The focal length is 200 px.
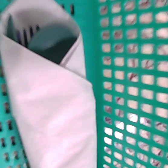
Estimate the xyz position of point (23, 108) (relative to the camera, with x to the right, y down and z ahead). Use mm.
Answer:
(-43, 18, 140)

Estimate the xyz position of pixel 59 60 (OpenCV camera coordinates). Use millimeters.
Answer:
(-18, -17, 144)

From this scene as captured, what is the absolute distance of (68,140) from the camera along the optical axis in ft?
0.505

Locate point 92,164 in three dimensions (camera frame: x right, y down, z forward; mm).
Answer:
(8, 71, 168)

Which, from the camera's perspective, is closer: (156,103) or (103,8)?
(156,103)

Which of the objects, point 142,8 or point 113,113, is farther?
point 113,113

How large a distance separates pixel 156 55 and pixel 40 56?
0.076 m

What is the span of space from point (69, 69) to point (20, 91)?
0.124 feet

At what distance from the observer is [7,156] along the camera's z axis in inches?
6.37

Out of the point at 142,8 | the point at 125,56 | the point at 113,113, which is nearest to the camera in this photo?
the point at 142,8

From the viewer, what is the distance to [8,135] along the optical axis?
0.157 meters

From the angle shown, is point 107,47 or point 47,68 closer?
point 47,68

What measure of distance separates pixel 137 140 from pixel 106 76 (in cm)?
5.6

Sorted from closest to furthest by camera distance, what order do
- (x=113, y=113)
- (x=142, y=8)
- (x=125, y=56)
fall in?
1. (x=142, y=8)
2. (x=125, y=56)
3. (x=113, y=113)

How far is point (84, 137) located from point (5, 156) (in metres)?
0.073

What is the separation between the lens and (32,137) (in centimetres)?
14.7

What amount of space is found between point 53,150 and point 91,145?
0.033m

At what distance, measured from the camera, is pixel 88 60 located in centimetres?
17.1

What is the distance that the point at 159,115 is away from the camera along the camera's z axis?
128 mm

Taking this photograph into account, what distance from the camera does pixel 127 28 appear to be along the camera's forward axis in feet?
0.455

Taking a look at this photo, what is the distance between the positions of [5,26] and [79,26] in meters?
0.061

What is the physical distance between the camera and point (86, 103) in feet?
0.506

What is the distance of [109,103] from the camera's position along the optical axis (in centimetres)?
16.8
